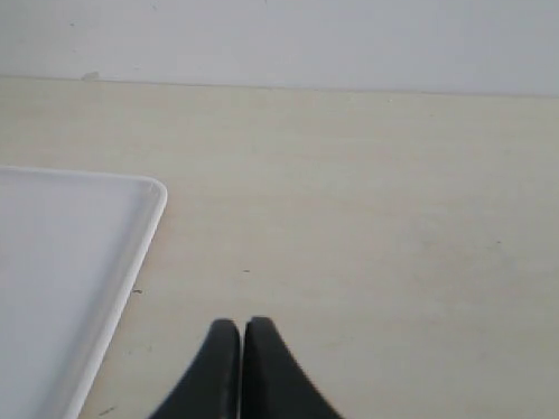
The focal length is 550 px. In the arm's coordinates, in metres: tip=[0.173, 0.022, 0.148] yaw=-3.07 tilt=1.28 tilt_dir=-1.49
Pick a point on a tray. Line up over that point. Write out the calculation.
Tray: at (3, 300)
Spot straight below the gripper: below the image
Gap right in the image ≈ -0.162 m
Gap up in the image ≈ 0.184 m
Image right, in the arm's axes = (cos(yaw), sin(yaw)) = (cos(-3.07), sin(-3.07)) = (-0.997, -0.072)
Image up, in the arm's axes = (-sin(yaw), cos(yaw)) = (0.072, -0.997)
Move = gap right × image right + gap up × image up = -0.162 × (-0.997, -0.072) + 0.184 × (0.072, -0.997) = (0.175, -0.172) m
New position = tip + move = (0.173, 0.022) + (0.175, -0.172) = (0.348, -0.150) m
Length of the move = √(0.175² + (-0.172)²) = 0.245 m
Lined up to begin with (within 0.02 m)? 0.245 ≥ 0.02, so no
